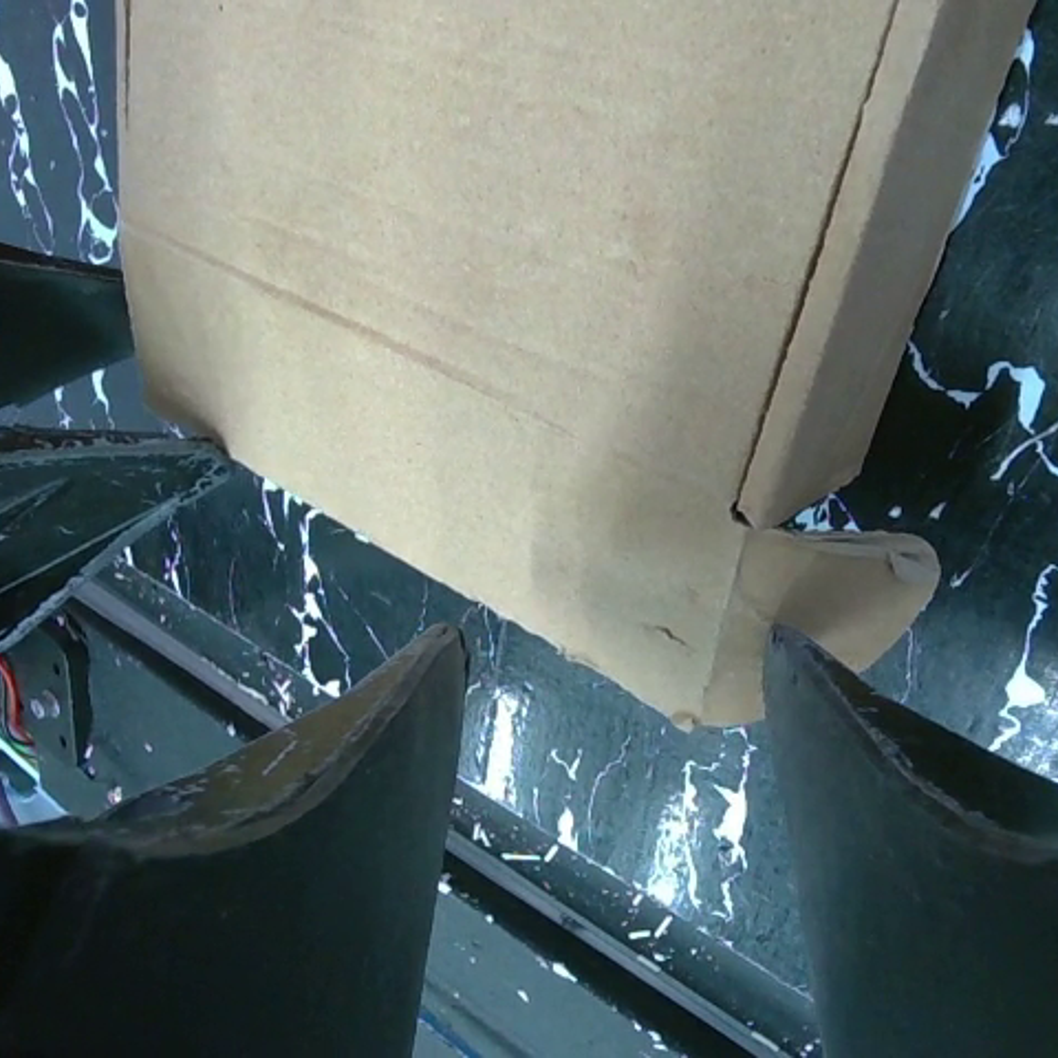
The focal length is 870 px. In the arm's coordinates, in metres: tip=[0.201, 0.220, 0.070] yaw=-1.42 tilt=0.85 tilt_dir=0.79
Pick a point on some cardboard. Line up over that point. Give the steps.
Cardboard: pixel (547, 285)
Where the gripper would land: (644, 637)
Offset right in the picture ≈ -0.016 m
Offset up in the picture ≈ 0.062 m
Picture right, in the arm's axes = (cos(yaw), sin(yaw)) = (cos(-1.42), sin(-1.42)) = (0.150, -0.989)
Picture up, in the arm's axes = (-sin(yaw), cos(yaw)) = (0.989, 0.150)
Move = offset right * picture right + offset up * picture up = -0.016 * (0.150, -0.989) + 0.062 * (0.989, 0.150) = (0.059, 0.025) m
Goal = tip + move = (0.201, 0.220) + (0.059, 0.025) = (0.260, 0.245) m
Length of the move = sqrt(0.059^2 + 0.025^2) = 0.064 m
Lined up already (within 0.02 m)? 0.064 >= 0.02, so no
